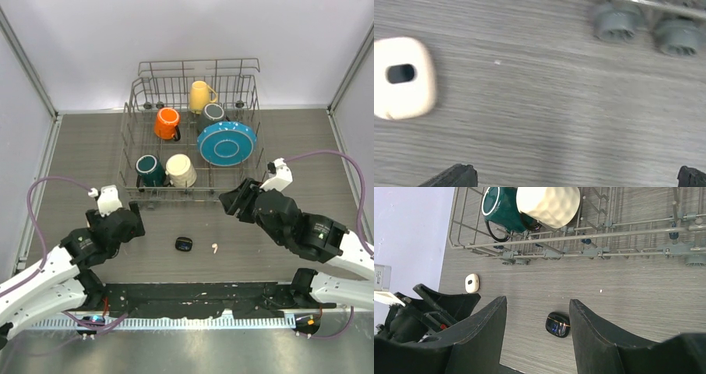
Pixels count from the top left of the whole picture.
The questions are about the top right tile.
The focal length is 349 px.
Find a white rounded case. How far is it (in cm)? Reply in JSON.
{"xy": [397, 76], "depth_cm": 21.9}
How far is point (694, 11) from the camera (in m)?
0.188
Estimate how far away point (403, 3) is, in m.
0.242
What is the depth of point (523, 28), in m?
0.251
